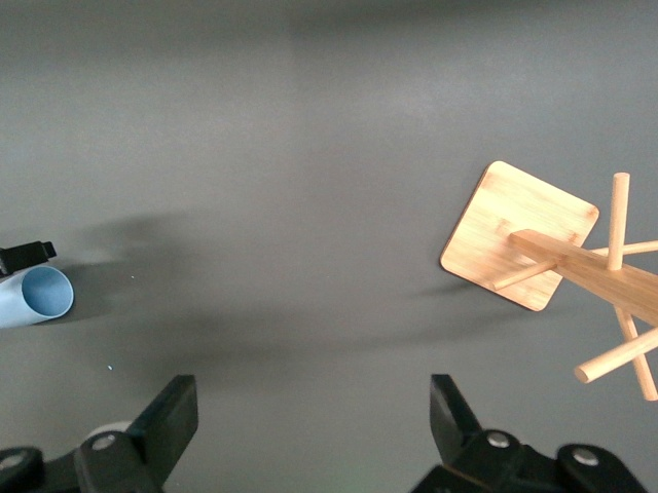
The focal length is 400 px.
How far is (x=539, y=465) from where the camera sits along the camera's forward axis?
0.332 ft

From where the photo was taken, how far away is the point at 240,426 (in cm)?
62.5

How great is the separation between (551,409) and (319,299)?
1.252 feet

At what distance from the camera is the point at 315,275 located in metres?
0.575

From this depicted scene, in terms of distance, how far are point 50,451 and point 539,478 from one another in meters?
0.814

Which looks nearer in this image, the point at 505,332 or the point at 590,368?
the point at 590,368

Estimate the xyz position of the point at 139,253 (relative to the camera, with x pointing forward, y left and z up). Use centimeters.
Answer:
(58.8, 28.6, -0.8)

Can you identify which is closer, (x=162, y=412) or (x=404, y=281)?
(x=162, y=412)

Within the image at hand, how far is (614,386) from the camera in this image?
1.878 ft

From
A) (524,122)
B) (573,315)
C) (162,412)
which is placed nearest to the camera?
(162,412)

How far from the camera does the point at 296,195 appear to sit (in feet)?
1.829

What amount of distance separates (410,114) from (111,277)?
0.497m

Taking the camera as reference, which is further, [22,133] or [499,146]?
[22,133]

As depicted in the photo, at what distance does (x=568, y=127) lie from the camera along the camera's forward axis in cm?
51.7

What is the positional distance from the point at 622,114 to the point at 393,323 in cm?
40.8

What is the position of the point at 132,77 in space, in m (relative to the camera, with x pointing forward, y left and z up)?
(0.546, 0.276, 0.236)

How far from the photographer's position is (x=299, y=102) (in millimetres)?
536

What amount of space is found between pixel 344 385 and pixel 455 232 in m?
0.280

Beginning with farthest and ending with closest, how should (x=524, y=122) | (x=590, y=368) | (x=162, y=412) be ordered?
1. (x=524, y=122)
2. (x=590, y=368)
3. (x=162, y=412)

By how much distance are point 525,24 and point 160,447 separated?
594 mm

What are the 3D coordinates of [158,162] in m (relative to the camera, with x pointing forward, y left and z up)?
(0.563, 0.246, 0.121)

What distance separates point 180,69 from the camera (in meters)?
0.540

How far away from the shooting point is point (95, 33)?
540 millimetres
